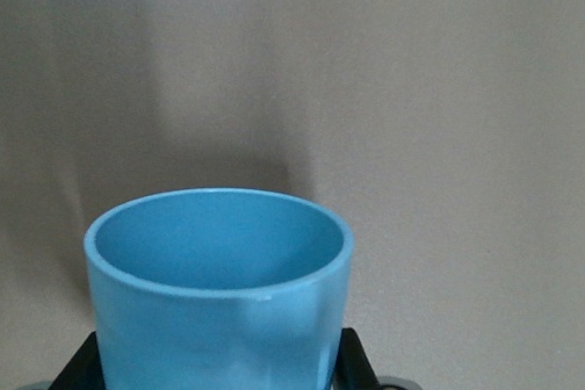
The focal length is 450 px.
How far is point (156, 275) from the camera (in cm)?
16.3
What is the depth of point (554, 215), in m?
0.194
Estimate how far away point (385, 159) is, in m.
0.181
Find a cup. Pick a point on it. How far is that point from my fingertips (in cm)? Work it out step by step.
Where the fingertips would meet: at (223, 347), depth ≈ 16.4 cm
Cup: at (197, 341), depth ≈ 10.8 cm
Ahead = object depth − fingertip depth = 10.8 − 16.4 = -5.6 cm
Right of the fingertips ≈ -0.3 cm
Down from the fingertips ≈ -2.2 cm
Total distance = √(ahead² + right² + down²) = √((-5.6)² + (-0.3)² + (-2.2)²) = 6.0 cm
